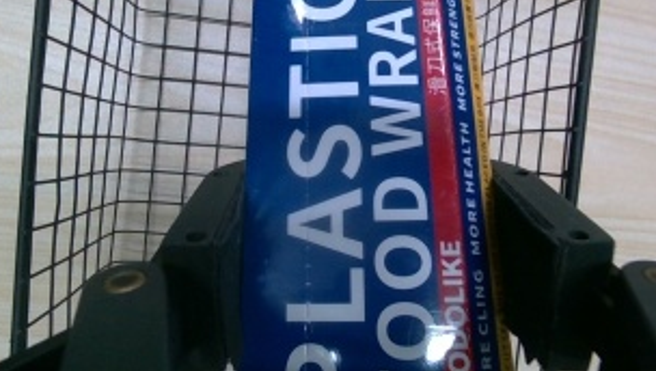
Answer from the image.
Input: Depth estimate for the long glossy blue cardboard box @ <365, 156>, please. Say it as you would aloud.
Output: eighty millimetres
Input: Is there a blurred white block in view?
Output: no
